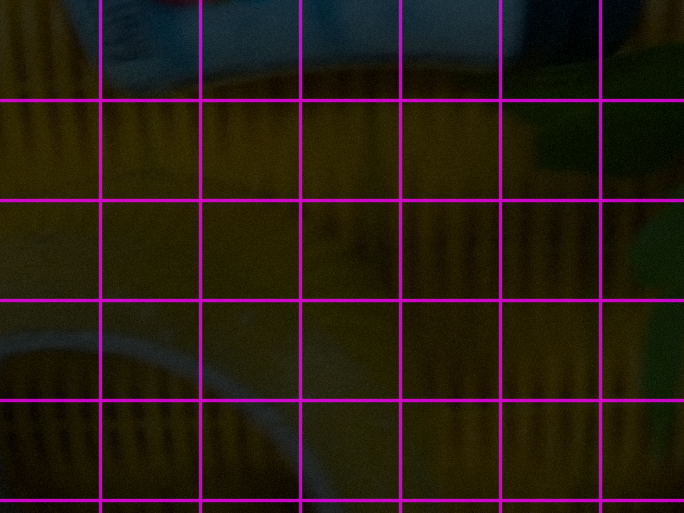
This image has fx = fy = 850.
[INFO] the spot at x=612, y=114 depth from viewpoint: 14 cm
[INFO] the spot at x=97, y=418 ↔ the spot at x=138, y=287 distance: 7 cm
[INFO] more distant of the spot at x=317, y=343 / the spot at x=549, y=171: the spot at x=549, y=171
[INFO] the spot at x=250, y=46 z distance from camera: 12 cm
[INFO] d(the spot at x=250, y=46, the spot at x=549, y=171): 7 cm
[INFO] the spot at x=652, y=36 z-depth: 15 cm
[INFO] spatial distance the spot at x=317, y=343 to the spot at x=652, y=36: 8 cm
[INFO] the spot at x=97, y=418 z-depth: 18 cm
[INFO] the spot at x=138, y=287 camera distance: 12 cm
